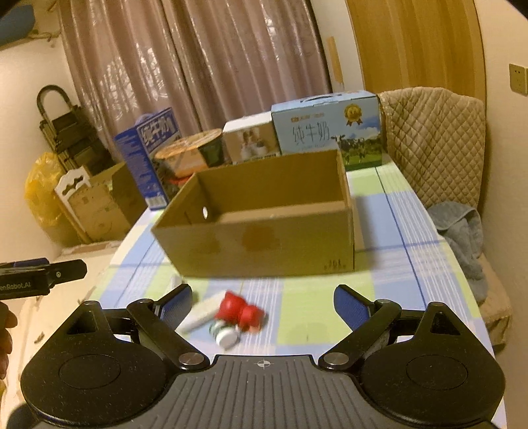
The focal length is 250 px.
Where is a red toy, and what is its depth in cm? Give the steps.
Pixel: (235, 310)
Endpoints: (220, 303), (262, 323)
Apparent size = sqrt((262 - 220)^2 + (323 - 303)^2) = 47 px
Physical size: about 6.8 cm
Depth = focal length * physical size / apparent size = 250 * 6.8 / 47 = 36.2 cm
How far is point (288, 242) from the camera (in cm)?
35.7
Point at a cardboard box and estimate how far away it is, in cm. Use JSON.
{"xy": [224, 239], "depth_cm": 37.5}
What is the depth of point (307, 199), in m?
0.549
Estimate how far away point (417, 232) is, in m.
0.402
